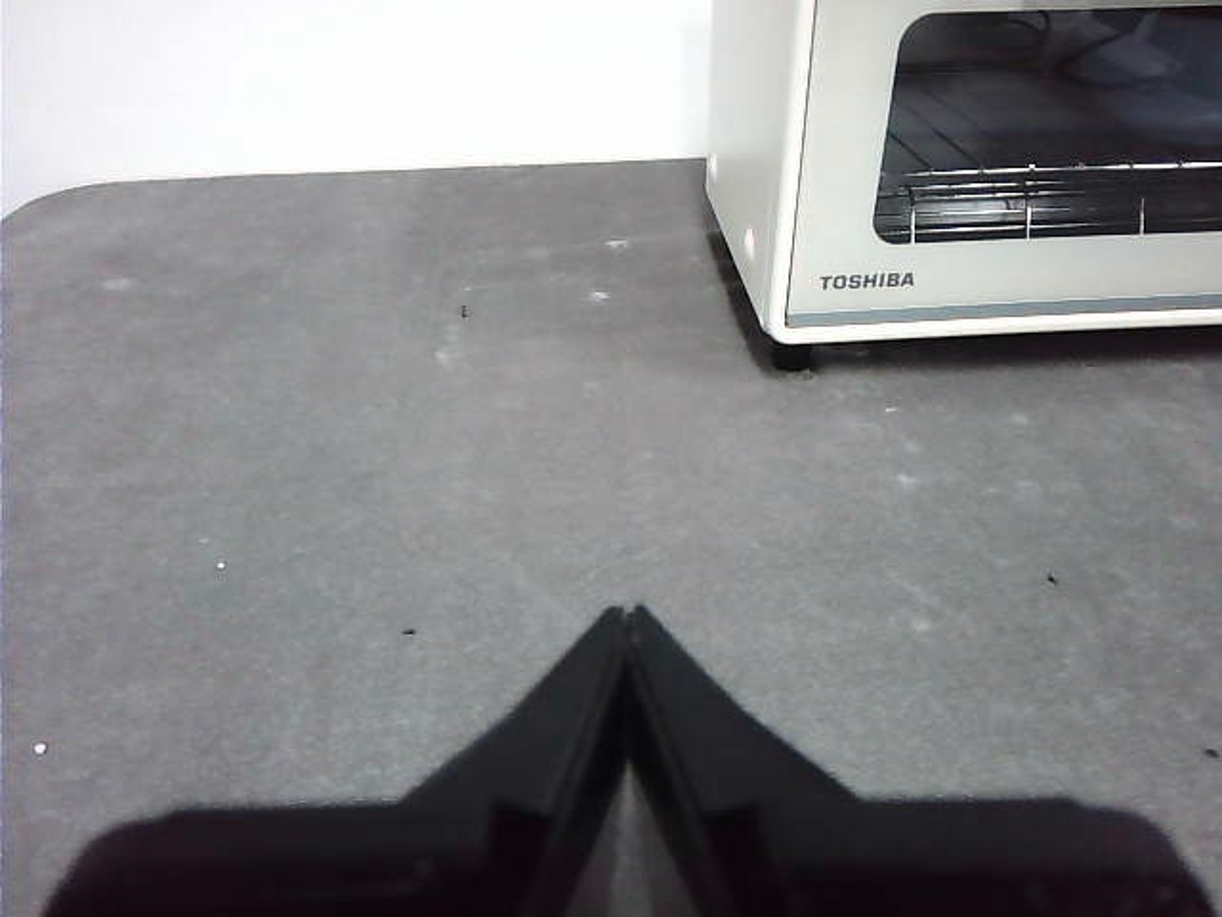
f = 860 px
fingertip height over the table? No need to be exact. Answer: 11 centimetres.
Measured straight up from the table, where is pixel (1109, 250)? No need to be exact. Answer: 6 centimetres.
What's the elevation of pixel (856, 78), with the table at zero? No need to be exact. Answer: 13 centimetres.
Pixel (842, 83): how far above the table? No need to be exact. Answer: 13 centimetres.
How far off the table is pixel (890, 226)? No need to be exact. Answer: 8 centimetres.
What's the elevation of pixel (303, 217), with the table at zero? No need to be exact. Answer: 0 centimetres.
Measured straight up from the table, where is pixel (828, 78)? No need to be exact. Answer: 13 centimetres.
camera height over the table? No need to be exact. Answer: 21 centimetres.
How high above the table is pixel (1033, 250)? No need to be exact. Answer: 6 centimetres.
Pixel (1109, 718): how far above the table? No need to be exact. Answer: 0 centimetres.
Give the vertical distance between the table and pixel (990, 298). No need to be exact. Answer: 4 centimetres.
